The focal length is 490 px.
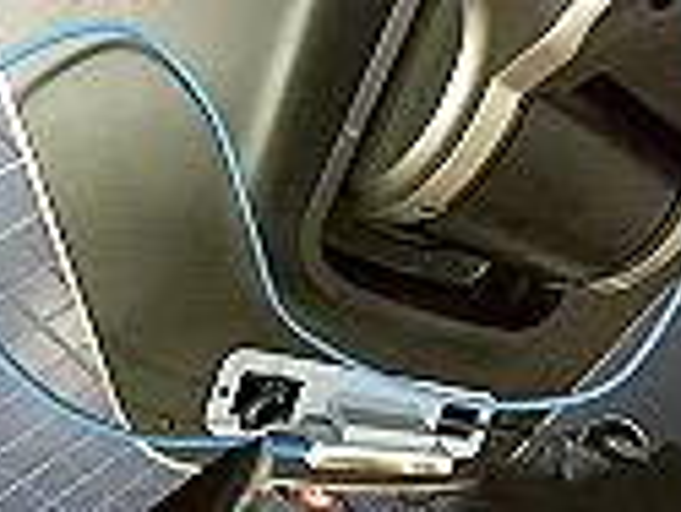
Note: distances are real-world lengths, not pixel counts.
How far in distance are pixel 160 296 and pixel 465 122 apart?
172mm

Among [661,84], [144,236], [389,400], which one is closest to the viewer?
[661,84]

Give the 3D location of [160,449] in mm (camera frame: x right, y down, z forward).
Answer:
(-102, 109, 270)

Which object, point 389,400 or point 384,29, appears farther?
point 389,400

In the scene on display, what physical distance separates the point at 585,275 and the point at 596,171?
0.249ft

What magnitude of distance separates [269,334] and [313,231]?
7.4 cm

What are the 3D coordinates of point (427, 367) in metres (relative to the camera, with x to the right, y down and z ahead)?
(0.061, 0.079, 0.345)

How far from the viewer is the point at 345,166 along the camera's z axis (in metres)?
0.24

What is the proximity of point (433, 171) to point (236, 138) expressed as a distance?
0.10 m

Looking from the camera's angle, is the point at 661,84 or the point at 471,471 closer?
the point at 661,84

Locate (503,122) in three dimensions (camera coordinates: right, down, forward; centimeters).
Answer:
(6.5, -5.4, 19.9)

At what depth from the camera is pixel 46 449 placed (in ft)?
2.01

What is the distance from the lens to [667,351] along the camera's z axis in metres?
1.13

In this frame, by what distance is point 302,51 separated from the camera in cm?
25.0

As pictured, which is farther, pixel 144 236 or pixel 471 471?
pixel 471 471

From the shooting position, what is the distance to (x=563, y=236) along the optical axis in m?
0.25

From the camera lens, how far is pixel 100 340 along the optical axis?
0.24m

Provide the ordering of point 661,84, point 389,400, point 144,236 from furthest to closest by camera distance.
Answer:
point 389,400
point 144,236
point 661,84

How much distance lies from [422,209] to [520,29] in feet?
0.26

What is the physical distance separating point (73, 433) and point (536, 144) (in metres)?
0.66

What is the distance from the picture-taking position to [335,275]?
26.4 cm

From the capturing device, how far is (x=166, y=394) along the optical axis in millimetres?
266

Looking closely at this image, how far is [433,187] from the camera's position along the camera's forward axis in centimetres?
21.3
